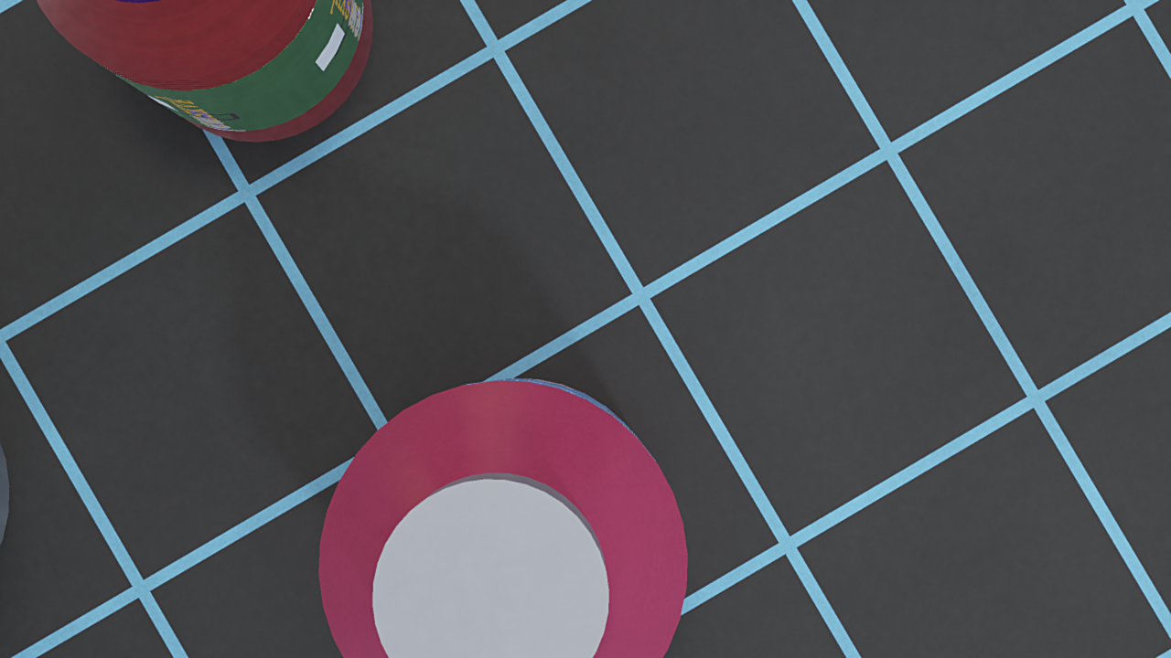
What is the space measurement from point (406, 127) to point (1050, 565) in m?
0.153

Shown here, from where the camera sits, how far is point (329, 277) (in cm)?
31.7

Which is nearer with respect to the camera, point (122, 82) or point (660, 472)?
point (660, 472)

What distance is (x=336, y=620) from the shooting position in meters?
0.235

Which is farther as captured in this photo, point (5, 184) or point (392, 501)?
point (5, 184)

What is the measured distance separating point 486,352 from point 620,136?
0.164 ft

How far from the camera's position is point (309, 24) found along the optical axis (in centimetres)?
26.2

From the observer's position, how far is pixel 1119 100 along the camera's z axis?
0.318 m

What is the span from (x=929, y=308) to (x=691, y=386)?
49 millimetres

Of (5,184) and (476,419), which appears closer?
(476,419)

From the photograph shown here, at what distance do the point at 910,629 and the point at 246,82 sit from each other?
0.536 feet

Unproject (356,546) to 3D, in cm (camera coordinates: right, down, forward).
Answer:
(-3.2, 3.1, 22.8)

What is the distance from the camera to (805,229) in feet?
1.041

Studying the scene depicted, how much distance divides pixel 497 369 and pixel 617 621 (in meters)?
0.101

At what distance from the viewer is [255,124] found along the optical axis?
297 millimetres

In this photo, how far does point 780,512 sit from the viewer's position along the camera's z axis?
31.6 cm

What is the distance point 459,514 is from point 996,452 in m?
0.148

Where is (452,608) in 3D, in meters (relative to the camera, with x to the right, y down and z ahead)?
(-0.017, 0.035, 0.204)

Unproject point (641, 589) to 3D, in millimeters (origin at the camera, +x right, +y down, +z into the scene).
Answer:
(8, 37, 227)

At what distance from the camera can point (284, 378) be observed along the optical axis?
31.6 cm

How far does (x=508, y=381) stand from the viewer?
0.784ft
